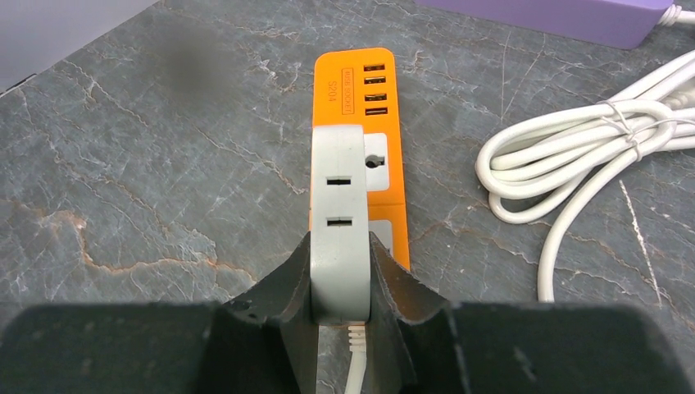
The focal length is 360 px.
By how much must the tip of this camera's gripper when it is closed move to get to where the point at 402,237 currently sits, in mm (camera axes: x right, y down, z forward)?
(29, 2, 21)

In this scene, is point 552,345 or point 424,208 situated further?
point 424,208

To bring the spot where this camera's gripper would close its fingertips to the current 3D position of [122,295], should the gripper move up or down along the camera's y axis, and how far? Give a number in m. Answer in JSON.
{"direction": "down", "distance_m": 0.040}

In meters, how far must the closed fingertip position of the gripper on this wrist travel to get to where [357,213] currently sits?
0.049

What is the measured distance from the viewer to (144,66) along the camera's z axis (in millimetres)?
274

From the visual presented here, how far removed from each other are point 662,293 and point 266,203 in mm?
217

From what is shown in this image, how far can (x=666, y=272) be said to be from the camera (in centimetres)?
18.0

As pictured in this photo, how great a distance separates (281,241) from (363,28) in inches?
6.71

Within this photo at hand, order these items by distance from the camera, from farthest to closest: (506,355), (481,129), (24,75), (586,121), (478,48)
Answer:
(24,75) → (478,48) → (481,129) → (586,121) → (506,355)

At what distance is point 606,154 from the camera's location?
0.593 feet

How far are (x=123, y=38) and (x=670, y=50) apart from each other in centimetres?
40.1

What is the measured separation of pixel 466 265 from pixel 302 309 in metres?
0.130

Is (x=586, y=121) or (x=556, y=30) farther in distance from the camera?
(x=556, y=30)

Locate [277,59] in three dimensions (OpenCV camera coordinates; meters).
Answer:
(-0.051, -0.103, 0.261)

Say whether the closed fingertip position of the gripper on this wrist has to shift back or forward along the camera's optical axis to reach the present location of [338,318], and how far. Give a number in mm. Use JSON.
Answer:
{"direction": "back", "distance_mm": 47}

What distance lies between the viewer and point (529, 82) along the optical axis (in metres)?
0.231

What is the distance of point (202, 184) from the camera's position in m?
0.228

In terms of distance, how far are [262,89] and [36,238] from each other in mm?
176

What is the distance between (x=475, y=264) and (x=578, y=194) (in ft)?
0.216

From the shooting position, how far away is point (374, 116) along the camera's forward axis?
0.645ft

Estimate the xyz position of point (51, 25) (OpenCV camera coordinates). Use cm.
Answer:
(-25.8, -15.1, 30.8)

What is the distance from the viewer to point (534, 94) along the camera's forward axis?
0.227 metres

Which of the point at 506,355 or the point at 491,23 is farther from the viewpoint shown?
the point at 491,23

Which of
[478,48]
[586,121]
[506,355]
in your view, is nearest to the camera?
[506,355]

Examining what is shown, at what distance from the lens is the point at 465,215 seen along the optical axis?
0.663 feet

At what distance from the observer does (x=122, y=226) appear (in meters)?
0.223

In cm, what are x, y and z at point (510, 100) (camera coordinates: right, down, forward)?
(10.6, -6.3, 22.8)
